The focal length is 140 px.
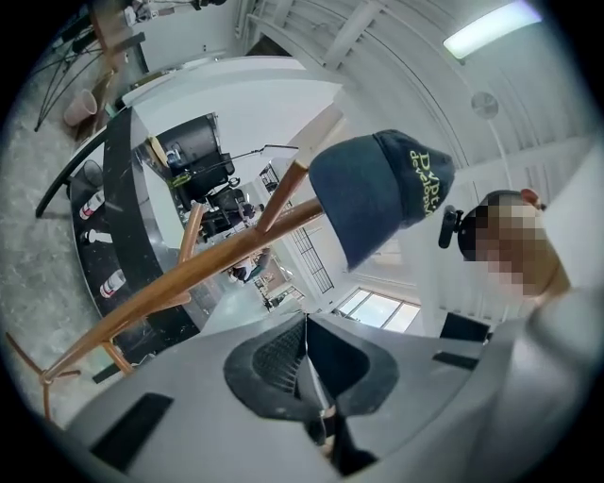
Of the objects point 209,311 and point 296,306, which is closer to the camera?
point 209,311

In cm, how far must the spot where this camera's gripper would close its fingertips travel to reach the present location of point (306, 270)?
723.0

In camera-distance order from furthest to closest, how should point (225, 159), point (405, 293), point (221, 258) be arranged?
point (405, 293)
point (225, 159)
point (221, 258)

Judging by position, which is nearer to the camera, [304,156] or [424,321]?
[424,321]

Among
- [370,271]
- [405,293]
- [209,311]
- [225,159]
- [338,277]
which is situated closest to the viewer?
[209,311]

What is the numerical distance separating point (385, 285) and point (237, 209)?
6.245m

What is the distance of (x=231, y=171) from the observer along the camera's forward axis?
1924 millimetres

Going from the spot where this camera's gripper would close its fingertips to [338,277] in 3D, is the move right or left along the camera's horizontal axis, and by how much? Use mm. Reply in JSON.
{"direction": "right", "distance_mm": 1932}

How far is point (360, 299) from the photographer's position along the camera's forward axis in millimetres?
6357

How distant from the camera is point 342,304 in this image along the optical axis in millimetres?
6512

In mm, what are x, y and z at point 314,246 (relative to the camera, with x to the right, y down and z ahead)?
(542, 136, 7711)

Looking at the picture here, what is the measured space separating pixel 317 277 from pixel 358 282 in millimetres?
2222

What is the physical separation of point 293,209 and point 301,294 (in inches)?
338.04

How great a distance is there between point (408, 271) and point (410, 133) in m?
5.263

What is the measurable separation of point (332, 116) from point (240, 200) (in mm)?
5801

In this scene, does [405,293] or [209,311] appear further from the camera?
[405,293]

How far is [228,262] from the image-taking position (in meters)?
0.161

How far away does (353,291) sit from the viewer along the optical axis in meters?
6.935

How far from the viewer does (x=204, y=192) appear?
1.762m

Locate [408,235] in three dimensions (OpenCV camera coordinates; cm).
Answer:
(129.8, -11.2, 156.8)

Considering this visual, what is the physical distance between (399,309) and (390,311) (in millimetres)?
374

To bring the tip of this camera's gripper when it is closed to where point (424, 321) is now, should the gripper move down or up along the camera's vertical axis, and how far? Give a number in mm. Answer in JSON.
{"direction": "down", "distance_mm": 1259}

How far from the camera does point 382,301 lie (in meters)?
5.567

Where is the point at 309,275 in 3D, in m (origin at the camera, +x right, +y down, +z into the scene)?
(0.222, 1.639, 7.249)

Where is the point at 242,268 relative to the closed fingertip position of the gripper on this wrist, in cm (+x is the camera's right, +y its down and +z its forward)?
(-171.3, 60.6, 356.9)

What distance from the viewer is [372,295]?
20.501 feet

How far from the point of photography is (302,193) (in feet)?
24.546
